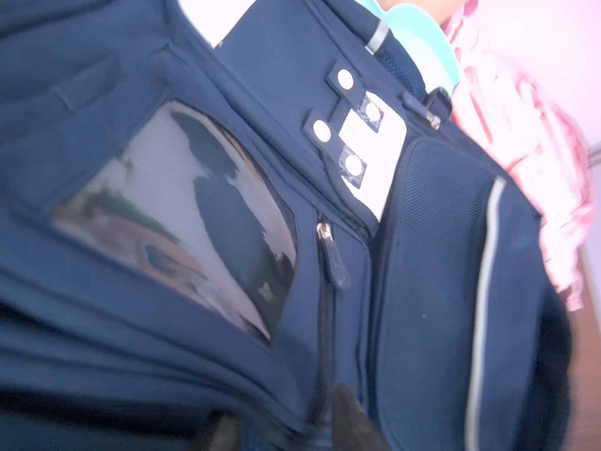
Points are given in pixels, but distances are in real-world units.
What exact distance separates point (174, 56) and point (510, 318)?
9.87 inches

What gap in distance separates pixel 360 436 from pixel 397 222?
129 mm

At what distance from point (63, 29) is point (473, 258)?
0.25m

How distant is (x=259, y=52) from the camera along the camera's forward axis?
0.15 m

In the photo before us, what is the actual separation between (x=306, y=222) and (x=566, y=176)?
47.3 cm

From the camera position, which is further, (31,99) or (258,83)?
(258,83)

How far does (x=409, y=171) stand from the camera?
0.621 ft

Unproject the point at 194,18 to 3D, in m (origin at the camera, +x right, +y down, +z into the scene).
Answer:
(-0.055, -0.100, 0.128)

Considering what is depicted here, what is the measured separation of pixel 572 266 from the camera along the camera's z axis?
383mm

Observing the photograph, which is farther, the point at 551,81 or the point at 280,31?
the point at 551,81

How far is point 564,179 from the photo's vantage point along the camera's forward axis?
40.1cm

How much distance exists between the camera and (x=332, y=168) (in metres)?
0.16

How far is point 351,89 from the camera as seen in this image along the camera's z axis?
18.8cm

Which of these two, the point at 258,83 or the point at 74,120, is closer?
the point at 74,120

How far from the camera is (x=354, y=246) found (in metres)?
0.16

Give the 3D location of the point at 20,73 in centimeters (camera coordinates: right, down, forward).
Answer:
(-9.8, -5.0, 8.2)

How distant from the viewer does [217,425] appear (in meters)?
0.08
